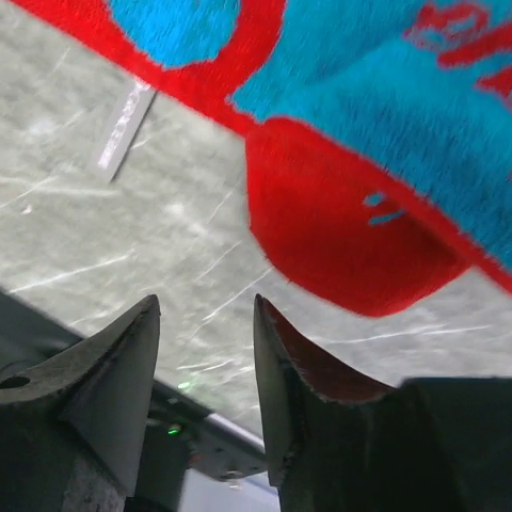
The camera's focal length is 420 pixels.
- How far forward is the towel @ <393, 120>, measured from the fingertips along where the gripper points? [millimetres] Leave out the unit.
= 19
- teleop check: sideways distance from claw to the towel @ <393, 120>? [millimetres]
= right by 52
